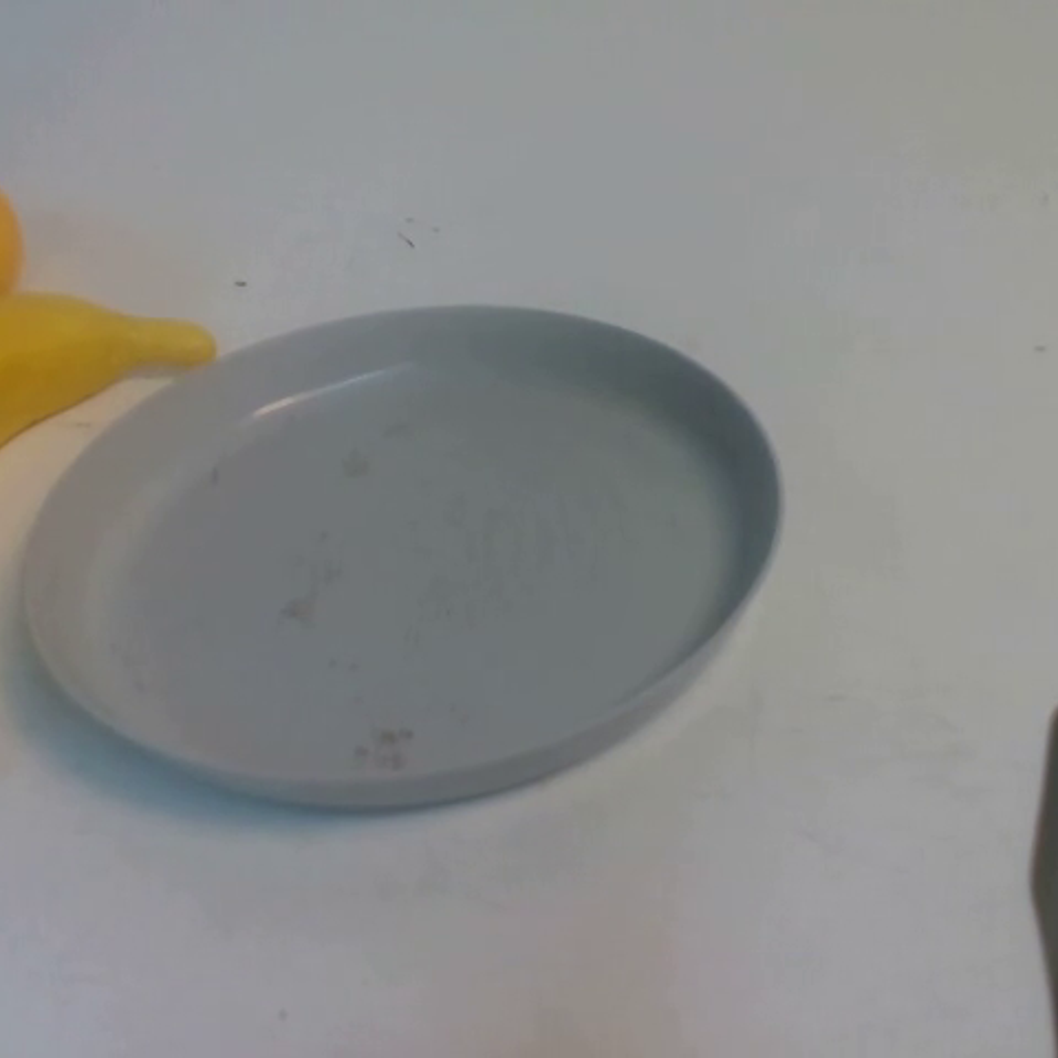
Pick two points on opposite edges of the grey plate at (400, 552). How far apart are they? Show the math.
Physical span ≈ 18.0 cm
Edges: (26, 622), (778, 497)
Apparent span = sqrt((778 - 26)^2 + (622 - 497)^2) = 762 px
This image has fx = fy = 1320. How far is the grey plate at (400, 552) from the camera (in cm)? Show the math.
Distance from the camera = focal length * physical span / apparent span = 1320 * 18.0 / 762 = 31.2 cm
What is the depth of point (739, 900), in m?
0.261
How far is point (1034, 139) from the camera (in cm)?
51.9
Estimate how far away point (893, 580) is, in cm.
33.0
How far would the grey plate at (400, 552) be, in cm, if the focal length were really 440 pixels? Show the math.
Distance from the camera = focal length * physical span / apparent span = 440 * 18.0 / 762 = 10.4 cm
